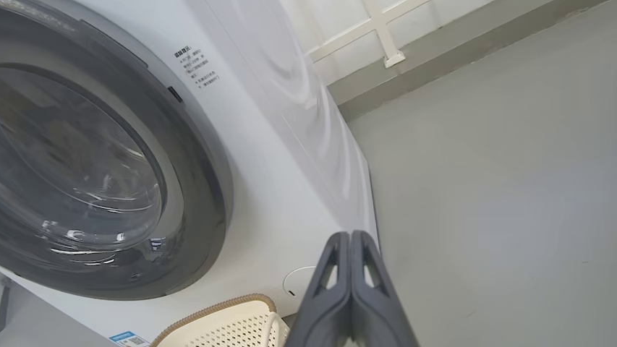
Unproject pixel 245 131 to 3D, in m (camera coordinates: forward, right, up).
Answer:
(0.429, -0.074, 0.049)

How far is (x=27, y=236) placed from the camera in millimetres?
547

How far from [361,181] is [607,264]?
0.42 meters

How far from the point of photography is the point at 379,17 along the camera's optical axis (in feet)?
3.44

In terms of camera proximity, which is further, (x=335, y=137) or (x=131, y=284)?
(x=335, y=137)

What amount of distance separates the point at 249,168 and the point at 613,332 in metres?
0.48

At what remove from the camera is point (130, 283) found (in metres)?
0.55

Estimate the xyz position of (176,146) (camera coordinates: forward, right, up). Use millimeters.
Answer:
(401, -144, 29)

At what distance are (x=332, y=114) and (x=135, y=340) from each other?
23.49 inches

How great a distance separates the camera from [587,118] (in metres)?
0.63

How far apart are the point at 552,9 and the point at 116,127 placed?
1.10m

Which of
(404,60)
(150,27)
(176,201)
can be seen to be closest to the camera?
(150,27)

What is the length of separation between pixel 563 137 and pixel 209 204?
637mm

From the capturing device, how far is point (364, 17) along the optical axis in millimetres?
1095

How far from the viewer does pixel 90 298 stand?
58.4 cm

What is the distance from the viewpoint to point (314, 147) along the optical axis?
525mm

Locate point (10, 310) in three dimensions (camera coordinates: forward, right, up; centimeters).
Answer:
(148.8, -122.1, -56.2)

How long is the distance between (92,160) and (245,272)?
0.896 feet

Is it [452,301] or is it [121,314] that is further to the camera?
[121,314]

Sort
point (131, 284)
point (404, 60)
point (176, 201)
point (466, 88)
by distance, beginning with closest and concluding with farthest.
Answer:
point (176, 201)
point (131, 284)
point (466, 88)
point (404, 60)

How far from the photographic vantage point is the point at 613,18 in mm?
821

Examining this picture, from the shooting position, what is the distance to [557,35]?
0.90 meters

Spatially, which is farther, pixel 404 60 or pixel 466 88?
pixel 404 60
